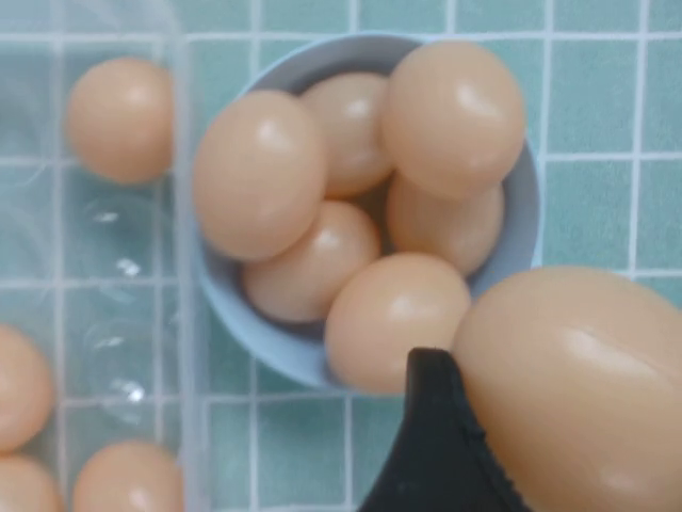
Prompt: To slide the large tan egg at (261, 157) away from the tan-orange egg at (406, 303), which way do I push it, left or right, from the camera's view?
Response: Left.

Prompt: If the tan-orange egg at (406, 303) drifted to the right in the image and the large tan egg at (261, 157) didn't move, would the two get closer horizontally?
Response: No.

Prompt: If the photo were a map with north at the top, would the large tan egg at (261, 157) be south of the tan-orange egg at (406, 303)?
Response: No.

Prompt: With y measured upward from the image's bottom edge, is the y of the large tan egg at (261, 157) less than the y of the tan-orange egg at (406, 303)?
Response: No.

